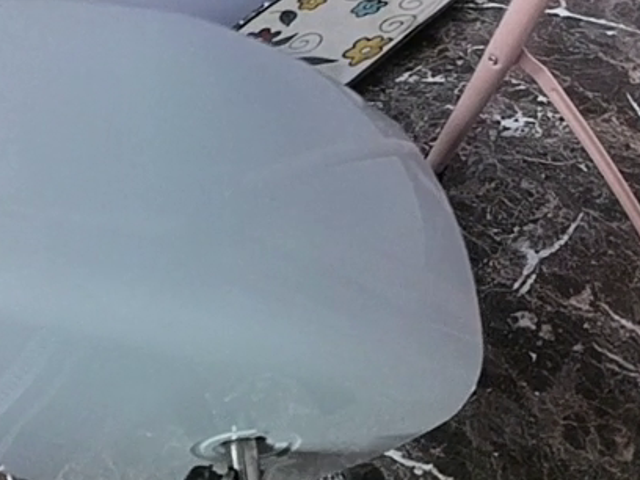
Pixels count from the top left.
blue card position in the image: Not in frame
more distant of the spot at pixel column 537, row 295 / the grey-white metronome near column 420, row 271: Grey-white metronome not visible
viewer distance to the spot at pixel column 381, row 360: 8.9 centimeters
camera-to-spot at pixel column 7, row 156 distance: 6.4 centimeters
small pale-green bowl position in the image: Small pale-green bowl not visible
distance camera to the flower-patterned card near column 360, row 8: 53.0 centimeters
